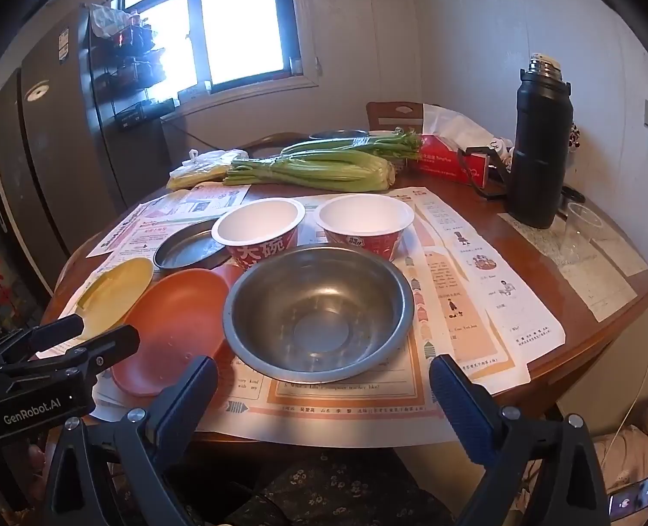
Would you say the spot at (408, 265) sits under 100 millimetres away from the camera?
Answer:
no
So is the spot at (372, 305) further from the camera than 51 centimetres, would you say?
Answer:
no
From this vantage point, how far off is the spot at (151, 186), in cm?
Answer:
110.3
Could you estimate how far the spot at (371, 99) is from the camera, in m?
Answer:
1.304
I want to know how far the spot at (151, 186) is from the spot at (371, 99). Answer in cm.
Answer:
128.2
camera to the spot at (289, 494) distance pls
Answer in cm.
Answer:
19.8
